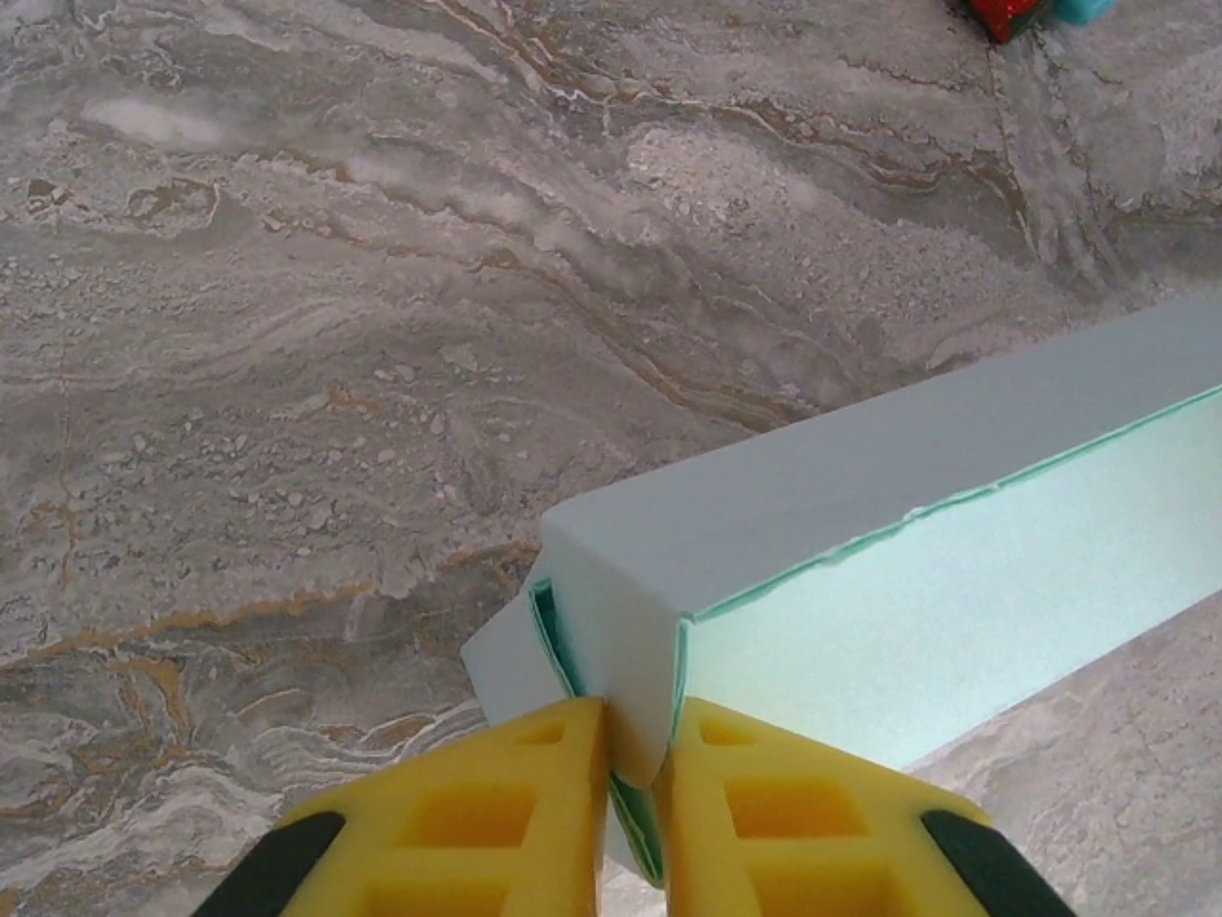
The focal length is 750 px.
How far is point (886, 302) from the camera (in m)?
0.26
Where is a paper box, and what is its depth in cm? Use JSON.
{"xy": [871, 574], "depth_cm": 10.0}
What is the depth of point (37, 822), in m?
0.15
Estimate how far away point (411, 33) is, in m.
0.23
